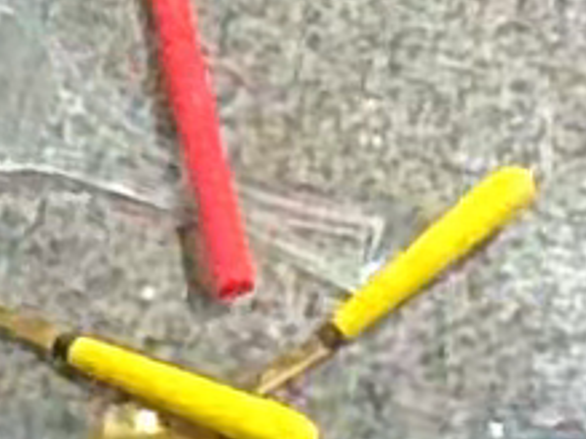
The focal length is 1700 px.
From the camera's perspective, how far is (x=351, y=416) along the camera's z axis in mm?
542

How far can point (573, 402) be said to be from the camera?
553 millimetres

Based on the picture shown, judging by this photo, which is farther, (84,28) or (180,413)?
(84,28)

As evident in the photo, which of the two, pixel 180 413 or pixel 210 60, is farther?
pixel 210 60

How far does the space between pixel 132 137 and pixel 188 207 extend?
3.2 cm

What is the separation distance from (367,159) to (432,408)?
0.091 metres

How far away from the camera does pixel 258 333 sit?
551 millimetres

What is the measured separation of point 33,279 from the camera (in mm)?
558

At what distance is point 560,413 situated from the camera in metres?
0.552

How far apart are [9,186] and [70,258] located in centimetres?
3.3

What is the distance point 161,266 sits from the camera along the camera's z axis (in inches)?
22.14

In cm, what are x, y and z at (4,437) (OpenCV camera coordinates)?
(-9.1, 6.9, 53.4)

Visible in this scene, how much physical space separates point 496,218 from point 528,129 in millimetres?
41

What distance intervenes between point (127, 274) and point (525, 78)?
0.161m

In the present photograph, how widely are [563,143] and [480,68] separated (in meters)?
0.040

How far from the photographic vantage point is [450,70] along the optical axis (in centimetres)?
61.1

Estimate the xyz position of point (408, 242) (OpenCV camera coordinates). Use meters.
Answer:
(0.038, 0.007, 0.574)

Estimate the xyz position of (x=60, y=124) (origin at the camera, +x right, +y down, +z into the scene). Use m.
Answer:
(-0.080, -0.033, 0.582)

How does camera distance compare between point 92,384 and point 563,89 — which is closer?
point 92,384

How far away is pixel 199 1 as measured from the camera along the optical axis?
0.614 metres

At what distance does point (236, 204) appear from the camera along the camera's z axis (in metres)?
0.580
